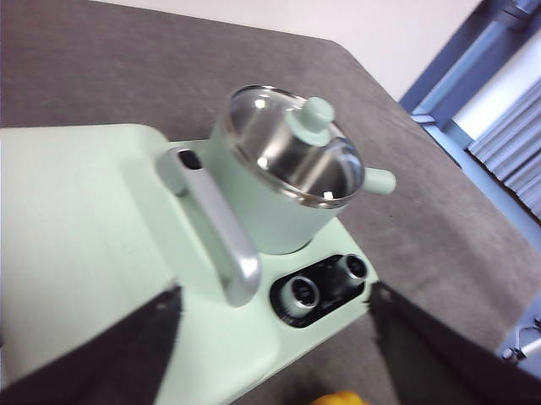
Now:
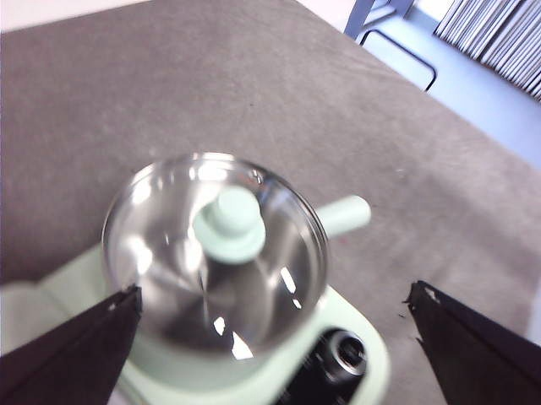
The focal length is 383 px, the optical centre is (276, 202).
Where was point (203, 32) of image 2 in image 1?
[287, 59]
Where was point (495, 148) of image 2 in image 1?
[501, 219]
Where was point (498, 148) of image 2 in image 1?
[503, 220]
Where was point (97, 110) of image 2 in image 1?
[200, 77]
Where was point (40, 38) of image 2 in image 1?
[172, 21]
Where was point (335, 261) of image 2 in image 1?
hidden
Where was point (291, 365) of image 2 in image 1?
[308, 263]
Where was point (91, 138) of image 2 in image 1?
[192, 92]
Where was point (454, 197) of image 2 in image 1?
[457, 236]
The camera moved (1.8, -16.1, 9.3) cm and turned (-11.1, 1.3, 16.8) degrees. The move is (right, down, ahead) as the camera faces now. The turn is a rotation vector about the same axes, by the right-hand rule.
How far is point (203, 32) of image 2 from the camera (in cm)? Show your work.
In image 1: (287, 59)
Lens distortion: small
Without the rotation = (287, 59) rotated by (11.1, -1.3, -16.8) degrees = (222, -28)
Parallax in y = -28 - 32 = -60 px
Pixels from centre = -28 - 202 = -230 px
Depth = (focal length * move down - pixels from centre * move ahead) / parallax = (383 * (-16.1) - (-230) * 9.3) / (-60) = (-6166.3 - (-2139)) / (-60) = -4027.3 / (-60) = 67.1 cm
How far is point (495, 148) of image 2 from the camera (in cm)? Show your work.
In image 1: (501, 219)
Lens distortion: small
Without the rotation = (501, 219) rotated by (11.1, -1.3, -16.8) degrees = (480, 80)
Parallax in y = 80 - 148 = -68 px
Pixels from centre = 80 - 202 = -122 px
Depth = (focal length * move down - pixels from centre * move ahead) / parallax = (383 * (-16.1) - (-122) * 9.3) / (-68) = (-6166.3 - (-1134.6)) / (-68) = -5031.7 / (-68) = 74.0 cm
